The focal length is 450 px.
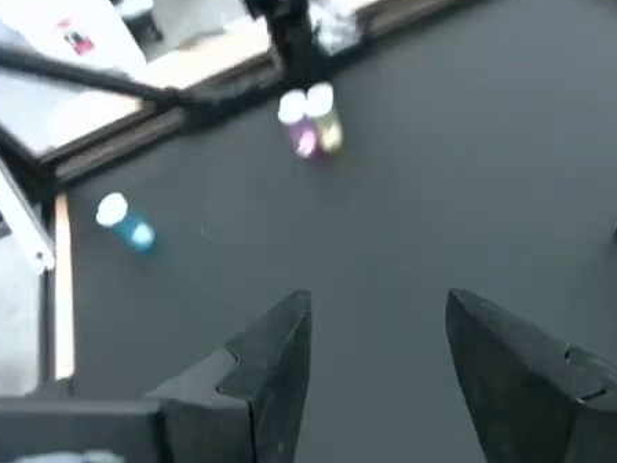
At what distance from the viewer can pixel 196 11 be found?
96.56 inches

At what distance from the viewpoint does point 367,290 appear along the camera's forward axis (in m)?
0.388

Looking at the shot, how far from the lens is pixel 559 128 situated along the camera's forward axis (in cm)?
42.1

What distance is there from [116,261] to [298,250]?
0.204 m

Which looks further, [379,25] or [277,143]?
[379,25]

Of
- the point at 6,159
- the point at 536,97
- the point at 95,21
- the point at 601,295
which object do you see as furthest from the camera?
the point at 95,21

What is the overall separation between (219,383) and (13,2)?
237.3 cm

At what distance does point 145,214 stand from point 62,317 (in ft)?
0.441

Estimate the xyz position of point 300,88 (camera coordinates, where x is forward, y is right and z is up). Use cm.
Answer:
(56.0, -0.9, 17.9)

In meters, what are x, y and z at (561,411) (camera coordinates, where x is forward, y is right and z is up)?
(0.059, 0.035, -0.025)

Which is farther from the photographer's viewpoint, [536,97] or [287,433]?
[536,97]

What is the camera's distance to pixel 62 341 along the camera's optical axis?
17.77 inches

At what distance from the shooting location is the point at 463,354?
93 millimetres

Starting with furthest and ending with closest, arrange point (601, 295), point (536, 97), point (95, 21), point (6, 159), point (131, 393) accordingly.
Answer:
1. point (95, 21)
2. point (6, 159)
3. point (536, 97)
4. point (131, 393)
5. point (601, 295)

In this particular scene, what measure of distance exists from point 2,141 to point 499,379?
0.579 meters

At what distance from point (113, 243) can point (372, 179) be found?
292 mm

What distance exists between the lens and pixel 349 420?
0.336 metres

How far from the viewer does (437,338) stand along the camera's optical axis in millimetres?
349

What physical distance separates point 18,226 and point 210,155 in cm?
22.2

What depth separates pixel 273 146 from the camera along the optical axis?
517mm

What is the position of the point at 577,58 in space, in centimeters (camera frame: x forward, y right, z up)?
(46.3, 29.3, 18.8)

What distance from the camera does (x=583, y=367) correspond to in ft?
0.208

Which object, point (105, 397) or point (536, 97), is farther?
point (536, 97)
